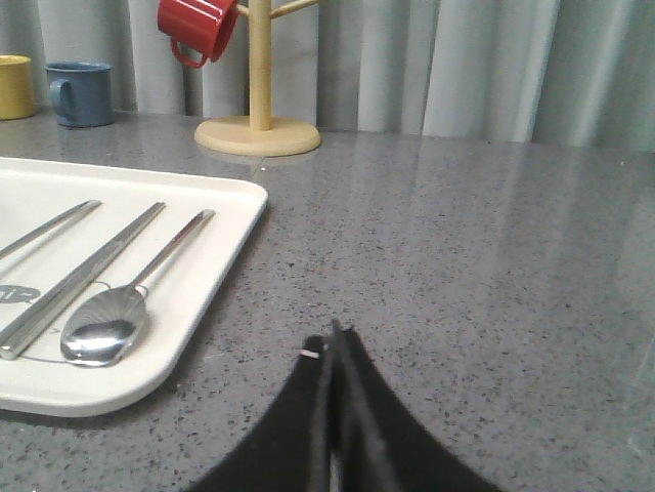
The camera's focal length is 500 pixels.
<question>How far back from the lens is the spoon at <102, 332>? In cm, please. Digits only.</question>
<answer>24.8</answer>
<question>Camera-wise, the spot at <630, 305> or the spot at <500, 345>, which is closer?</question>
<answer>spot at <500, 345></answer>
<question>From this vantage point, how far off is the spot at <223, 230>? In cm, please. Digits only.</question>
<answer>37.3</answer>
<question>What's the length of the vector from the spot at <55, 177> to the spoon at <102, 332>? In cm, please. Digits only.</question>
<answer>25.2</answer>
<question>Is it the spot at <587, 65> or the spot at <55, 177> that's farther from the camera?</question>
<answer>spot at <587, 65></answer>
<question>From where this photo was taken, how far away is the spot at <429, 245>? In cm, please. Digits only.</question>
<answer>37.4</answer>
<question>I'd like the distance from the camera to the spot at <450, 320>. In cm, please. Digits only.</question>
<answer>28.7</answer>
